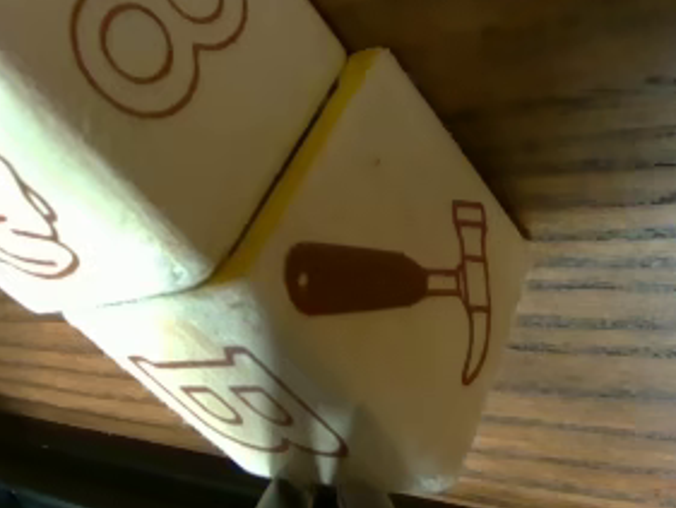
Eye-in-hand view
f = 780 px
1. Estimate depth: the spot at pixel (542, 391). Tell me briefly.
The spot at pixel (542, 391) sits 109 mm from the camera.
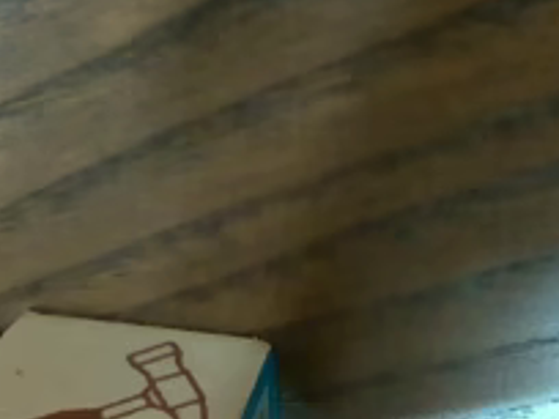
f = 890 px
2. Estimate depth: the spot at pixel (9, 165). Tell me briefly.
The spot at pixel (9, 165) sits 96 mm from the camera.
